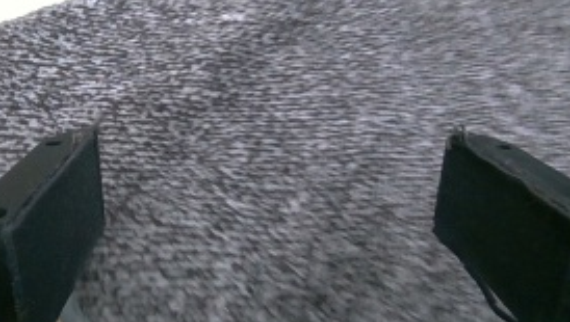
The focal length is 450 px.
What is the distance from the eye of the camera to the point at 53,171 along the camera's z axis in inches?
2.80

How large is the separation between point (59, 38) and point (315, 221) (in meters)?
0.09

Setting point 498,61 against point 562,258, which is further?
point 498,61

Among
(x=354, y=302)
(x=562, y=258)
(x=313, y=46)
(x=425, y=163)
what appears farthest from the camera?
(x=313, y=46)

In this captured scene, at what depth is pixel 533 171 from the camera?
8.1 cm

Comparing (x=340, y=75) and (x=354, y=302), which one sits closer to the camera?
(x=354, y=302)

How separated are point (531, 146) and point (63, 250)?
130 millimetres

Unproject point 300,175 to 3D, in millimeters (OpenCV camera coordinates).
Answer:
(3, 3, 111)

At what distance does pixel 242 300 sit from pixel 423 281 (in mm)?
40

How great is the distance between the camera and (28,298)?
0.06 m

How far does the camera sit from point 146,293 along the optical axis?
0.294ft

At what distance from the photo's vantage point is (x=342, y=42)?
0.15 m

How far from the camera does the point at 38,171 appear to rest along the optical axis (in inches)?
2.78

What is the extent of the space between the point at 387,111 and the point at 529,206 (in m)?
0.07

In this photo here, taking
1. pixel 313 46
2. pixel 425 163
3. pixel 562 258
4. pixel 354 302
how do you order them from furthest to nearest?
pixel 313 46
pixel 425 163
pixel 354 302
pixel 562 258

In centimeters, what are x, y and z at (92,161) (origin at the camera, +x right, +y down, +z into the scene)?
(-3.8, 0.0, 8.4)

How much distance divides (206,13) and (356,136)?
0.06 meters

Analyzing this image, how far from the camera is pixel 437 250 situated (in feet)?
0.35

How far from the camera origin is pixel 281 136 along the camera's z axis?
4.63 inches

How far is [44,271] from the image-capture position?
0.07 m

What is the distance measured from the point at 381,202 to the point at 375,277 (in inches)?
0.77

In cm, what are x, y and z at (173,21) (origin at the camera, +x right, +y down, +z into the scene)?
(-3.5, -4.3, 13.5)

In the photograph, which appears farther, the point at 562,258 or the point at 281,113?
the point at 281,113
